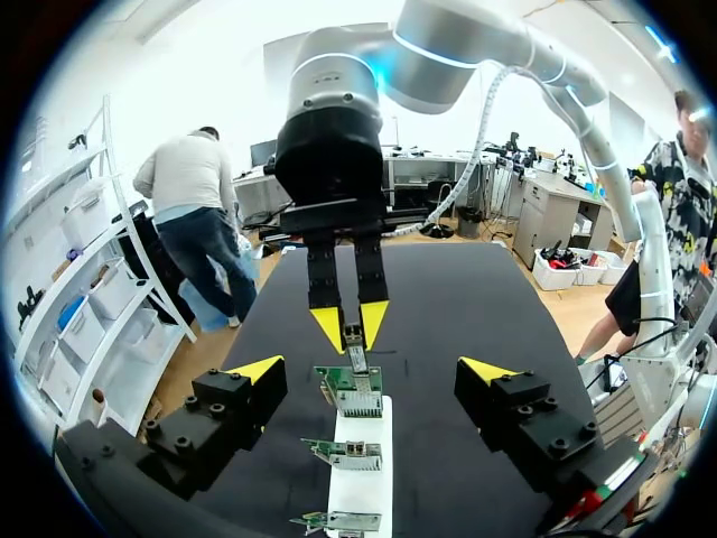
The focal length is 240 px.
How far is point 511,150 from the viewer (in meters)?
1.764

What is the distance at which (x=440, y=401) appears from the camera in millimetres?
309

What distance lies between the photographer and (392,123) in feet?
7.390

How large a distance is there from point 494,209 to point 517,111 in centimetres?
138.3

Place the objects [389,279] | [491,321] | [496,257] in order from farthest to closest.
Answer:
[496,257], [389,279], [491,321]

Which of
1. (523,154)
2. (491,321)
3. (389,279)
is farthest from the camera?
(523,154)

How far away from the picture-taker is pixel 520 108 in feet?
6.366

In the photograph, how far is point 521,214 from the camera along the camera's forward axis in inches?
70.84

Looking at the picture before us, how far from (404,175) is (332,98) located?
2807mm

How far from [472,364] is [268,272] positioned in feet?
6.964

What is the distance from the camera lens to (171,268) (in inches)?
50.56

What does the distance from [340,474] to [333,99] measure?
386 mm

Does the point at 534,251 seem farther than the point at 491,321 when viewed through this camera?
Yes

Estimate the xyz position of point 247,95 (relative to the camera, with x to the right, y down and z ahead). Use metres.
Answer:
(-1.642, -2.393, 2.162)

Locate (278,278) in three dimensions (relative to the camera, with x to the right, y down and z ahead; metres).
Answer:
(-0.242, 0.012, 0.596)

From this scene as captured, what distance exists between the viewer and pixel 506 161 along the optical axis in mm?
1804

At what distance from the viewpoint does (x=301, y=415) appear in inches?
11.97

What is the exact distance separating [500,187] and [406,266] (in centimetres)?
249.4

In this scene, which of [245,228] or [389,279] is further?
[245,228]

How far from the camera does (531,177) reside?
1.577 metres

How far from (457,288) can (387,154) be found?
2147mm

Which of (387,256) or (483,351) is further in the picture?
(387,256)

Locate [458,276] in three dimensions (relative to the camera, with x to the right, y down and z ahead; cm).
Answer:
(21.9, 0.5, 55.1)
